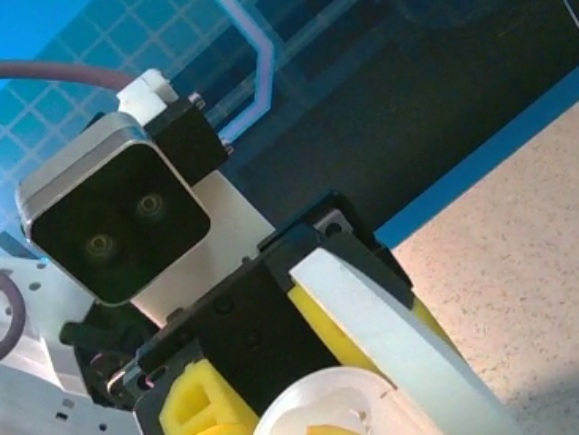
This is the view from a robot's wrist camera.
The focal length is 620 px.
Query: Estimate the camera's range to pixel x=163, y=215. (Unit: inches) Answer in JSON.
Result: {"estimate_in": 7.0}
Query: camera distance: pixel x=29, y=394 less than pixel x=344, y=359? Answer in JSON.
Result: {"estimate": false}
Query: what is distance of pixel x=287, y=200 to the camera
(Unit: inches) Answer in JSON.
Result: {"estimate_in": 29.3}
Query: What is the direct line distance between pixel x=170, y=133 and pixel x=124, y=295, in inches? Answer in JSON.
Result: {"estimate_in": 2.0}
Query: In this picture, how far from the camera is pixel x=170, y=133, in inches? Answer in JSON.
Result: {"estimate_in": 7.1}
